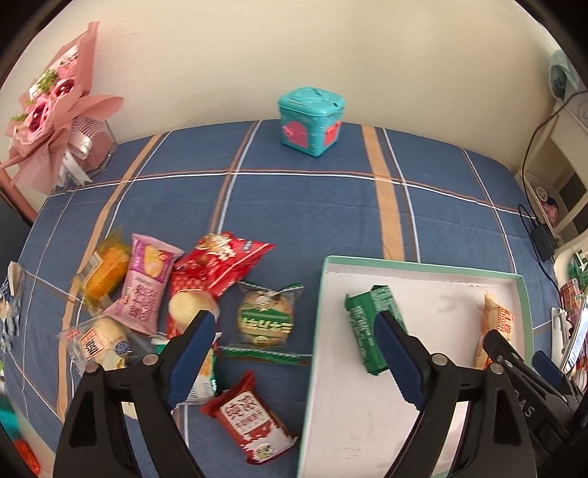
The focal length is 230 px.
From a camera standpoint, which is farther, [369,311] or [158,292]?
[158,292]

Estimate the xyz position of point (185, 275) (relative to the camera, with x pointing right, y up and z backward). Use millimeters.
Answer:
(-116, -25, -224)

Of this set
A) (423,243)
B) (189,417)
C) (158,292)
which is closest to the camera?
(189,417)

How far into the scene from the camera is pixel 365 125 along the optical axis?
37.3 centimetres

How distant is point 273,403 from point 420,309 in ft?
0.578

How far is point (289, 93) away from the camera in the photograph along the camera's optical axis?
0.886 ft

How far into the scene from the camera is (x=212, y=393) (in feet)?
0.511

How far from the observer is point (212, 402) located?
5.99 inches

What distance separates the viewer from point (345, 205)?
270mm

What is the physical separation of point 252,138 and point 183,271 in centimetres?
25.7

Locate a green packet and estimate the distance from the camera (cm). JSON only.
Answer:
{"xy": [362, 327], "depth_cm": 18.0}

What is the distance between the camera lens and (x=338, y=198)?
0.905 ft

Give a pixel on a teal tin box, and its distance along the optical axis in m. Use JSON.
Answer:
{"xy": [312, 121], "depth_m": 0.263}

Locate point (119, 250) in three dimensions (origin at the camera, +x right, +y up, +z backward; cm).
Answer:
(-20.6, 0.2, -21.0)

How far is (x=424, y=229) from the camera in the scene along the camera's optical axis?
25.4 cm

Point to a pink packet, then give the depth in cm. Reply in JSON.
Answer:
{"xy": [147, 286], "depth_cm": 19.6}

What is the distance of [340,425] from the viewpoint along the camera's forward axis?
15.9cm

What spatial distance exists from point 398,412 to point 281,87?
522 mm

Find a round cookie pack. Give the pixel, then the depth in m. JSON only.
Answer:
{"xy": [265, 320], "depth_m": 0.192}

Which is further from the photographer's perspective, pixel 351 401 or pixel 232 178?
pixel 232 178

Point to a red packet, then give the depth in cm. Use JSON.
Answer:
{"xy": [250, 419], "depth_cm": 14.7}

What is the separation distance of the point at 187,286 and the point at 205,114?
1.265 feet

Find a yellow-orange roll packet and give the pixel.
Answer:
(495, 323)
